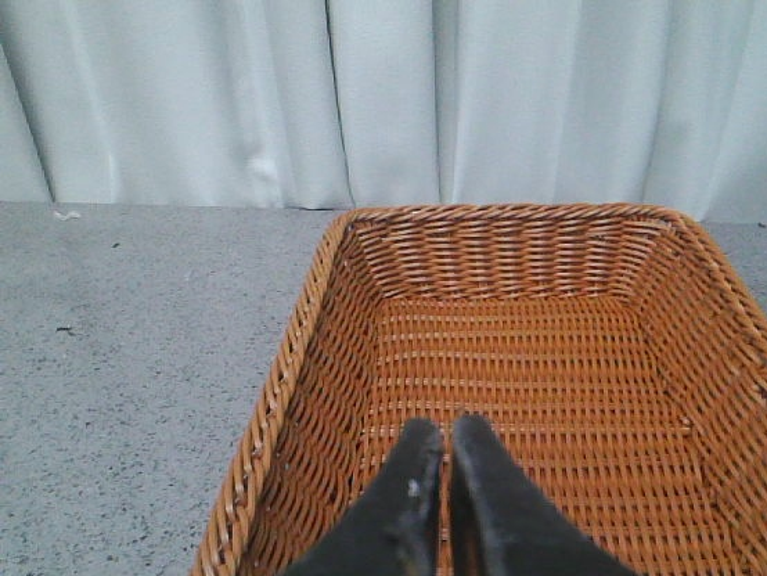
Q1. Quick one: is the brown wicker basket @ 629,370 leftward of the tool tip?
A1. No

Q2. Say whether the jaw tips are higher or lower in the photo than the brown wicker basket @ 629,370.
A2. Lower

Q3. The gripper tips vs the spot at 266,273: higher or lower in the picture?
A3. Lower

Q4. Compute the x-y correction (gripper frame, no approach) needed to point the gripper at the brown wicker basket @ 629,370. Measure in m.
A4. Right: 0.111 metres, down: 0.102 metres

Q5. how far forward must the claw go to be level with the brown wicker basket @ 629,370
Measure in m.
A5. 0.259 metres

